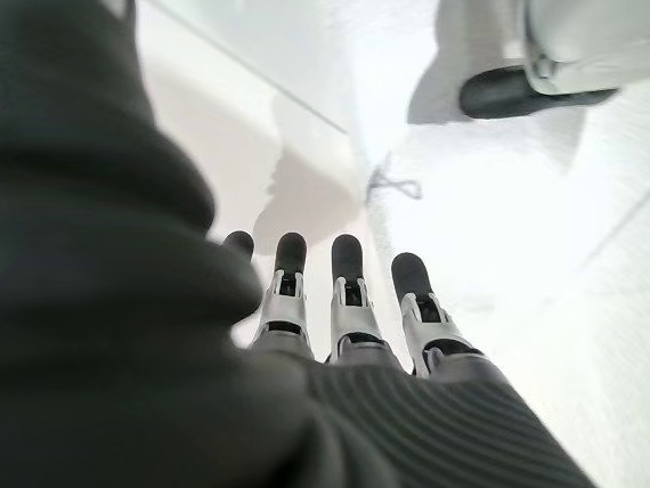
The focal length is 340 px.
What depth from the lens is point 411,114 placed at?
0.501 m

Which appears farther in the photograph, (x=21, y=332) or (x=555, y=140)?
(x=555, y=140)

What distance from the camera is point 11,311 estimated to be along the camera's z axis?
0.040 m

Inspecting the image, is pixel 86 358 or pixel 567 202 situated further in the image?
pixel 567 202

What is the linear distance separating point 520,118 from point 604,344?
0.313 m

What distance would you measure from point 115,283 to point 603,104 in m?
0.571

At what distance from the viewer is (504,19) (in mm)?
458

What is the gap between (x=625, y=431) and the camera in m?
0.484

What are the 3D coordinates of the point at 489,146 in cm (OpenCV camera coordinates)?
(21.9, -13.2, 48.4)

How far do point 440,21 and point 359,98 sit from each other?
0.139 meters

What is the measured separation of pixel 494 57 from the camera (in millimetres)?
469

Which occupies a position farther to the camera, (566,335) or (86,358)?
(566,335)

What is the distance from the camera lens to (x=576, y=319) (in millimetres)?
484

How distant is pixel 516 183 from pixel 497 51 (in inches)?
6.79

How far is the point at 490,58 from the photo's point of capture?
1.541 feet

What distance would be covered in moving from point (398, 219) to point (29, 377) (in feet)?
1.672

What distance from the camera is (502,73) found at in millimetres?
436

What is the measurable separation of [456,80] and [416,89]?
0.051m

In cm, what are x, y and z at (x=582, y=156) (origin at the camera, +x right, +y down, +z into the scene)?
(31.9, -10.9, 46.1)

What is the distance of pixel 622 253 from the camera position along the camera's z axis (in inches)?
18.22

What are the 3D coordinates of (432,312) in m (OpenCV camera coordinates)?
(0.030, 0.020, 0.102)
